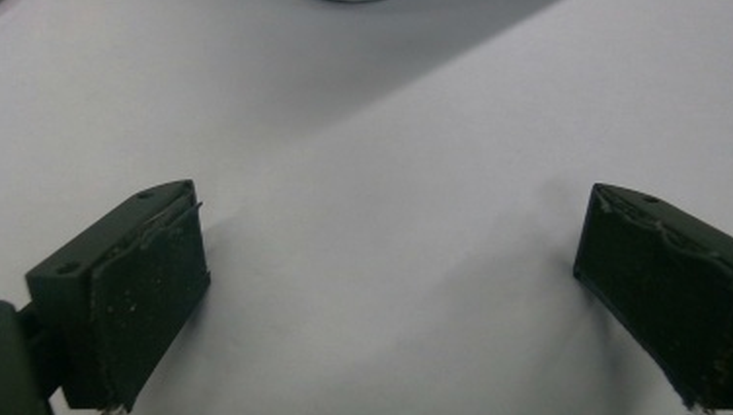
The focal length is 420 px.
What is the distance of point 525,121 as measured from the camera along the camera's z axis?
0.116 metres

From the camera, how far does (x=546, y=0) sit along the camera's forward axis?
5.35 inches

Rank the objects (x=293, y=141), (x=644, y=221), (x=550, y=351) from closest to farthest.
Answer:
(x=644, y=221) < (x=550, y=351) < (x=293, y=141)

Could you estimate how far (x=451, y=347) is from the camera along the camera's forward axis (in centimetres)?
9.0

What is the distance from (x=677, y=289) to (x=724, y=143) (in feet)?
0.260

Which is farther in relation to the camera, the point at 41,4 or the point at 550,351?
the point at 41,4

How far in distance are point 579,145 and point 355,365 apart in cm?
8.1

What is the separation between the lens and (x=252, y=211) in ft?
0.333

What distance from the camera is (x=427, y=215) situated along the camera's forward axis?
0.103m

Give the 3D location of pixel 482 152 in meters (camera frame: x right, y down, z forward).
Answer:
(0.030, -0.014, 0.111)

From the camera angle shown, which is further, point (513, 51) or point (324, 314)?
point (513, 51)

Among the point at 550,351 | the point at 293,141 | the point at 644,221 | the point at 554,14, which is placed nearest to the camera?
the point at 644,221

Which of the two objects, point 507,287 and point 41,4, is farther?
point 41,4

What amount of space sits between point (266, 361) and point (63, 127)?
83 millimetres

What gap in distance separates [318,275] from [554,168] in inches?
2.61

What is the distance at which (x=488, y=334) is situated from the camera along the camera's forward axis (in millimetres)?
91

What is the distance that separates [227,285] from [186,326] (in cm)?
1.2

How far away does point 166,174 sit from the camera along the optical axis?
10.5cm

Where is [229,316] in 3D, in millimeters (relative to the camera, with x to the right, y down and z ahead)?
(-30, 24, 91)

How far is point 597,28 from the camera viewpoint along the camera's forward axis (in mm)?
132

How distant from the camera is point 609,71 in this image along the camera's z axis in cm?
12.4

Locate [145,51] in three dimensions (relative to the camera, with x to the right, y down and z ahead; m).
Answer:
(-0.065, -0.046, 0.122)

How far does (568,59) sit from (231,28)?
0.101 m
